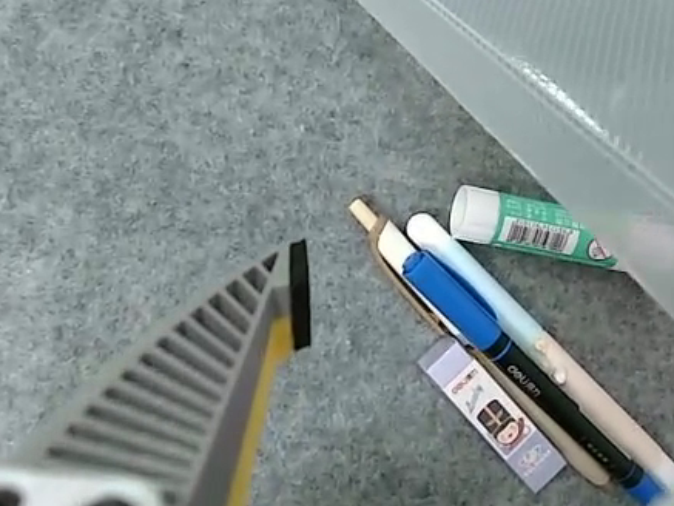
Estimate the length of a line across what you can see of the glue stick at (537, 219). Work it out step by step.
Physical size ≈ 1.9 cm
Edges: (531, 253), (542, 200)
Size in pixels = √((542 − 531)² + (253 − 200)²) = 54 px
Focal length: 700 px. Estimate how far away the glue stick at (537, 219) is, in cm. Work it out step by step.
Depth = focal length × physical size ÷ size in pixels = 700 × 1.9 ÷ 54 = 24.6 cm
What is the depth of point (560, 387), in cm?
24.7
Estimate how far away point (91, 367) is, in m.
0.244
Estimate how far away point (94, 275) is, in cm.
24.5
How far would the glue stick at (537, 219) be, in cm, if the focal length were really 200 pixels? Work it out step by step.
Depth = focal length × physical size ÷ size in pixels = 200 × 1.9 ÷ 54 = 7.0 cm
